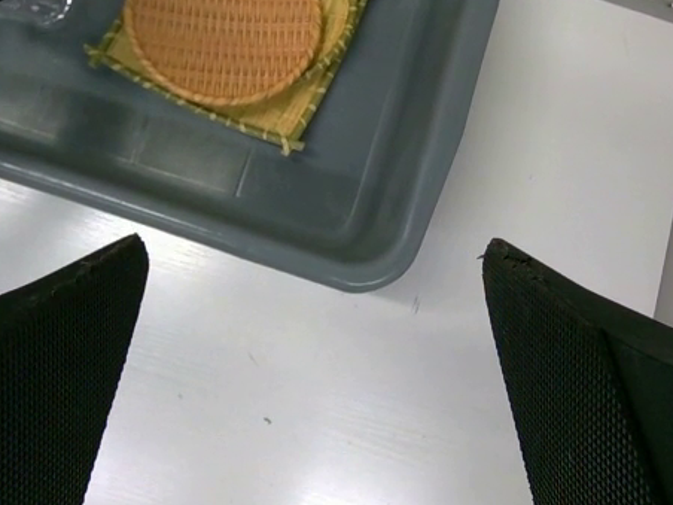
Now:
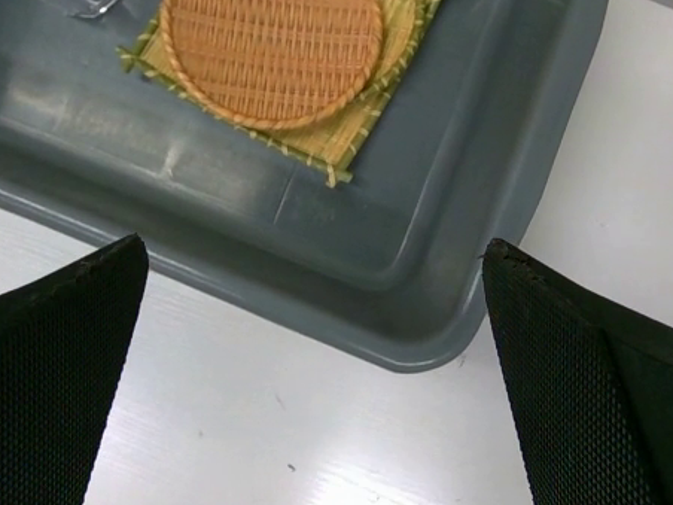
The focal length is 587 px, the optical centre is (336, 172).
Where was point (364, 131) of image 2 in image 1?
[312, 107]
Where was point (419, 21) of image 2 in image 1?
[353, 8]
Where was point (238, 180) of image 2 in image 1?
[202, 160]
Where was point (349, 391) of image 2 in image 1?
[316, 344]
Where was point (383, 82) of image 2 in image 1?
[326, 62]
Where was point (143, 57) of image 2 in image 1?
[109, 52]
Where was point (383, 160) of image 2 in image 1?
[331, 132]
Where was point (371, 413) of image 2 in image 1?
[338, 363]
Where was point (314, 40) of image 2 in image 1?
[263, 29]
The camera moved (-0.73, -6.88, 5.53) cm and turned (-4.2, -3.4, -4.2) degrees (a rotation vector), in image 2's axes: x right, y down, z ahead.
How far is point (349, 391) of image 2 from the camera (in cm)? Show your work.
Same point in image 1: (316, 344)
Lens distortion: small
Without the rotation = (316, 344) rotated by (4.2, 3.4, 4.2) degrees = (340, 297)
Parallax in y = 297 − 391 = -94 px
Pixels from centre = 297 − 172 = 125 px
Depth = (focal length × move down − pixels from centre × move ahead) ÷ parallax = (587 × (-6.88) − 125 × 5.53) ÷ (-94) = (-4038.56 − 691.25) ÷ (-94) = -4729.81 ÷ (-94) = 50.3 cm
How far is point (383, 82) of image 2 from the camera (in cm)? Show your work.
Same point in image 1: (326, 62)
Lens distortion: small
Without the rotation = (326, 62) rotated by (4.2, 3.4, 4.2) degrees = (371, 17)
Parallax in y = 17 − 82 = -65 px
Pixels from centre = 17 − 172 = -155 px
Depth = (focal length × move down − pixels from centre × move ahead) ÷ parallax = (587 × (-6.88) − (-155) × 5.53) ÷ (-65) = (-4038.56 − (-857.15)) ÷ (-65) = -3181.41 ÷ (-65) = 48.9 cm
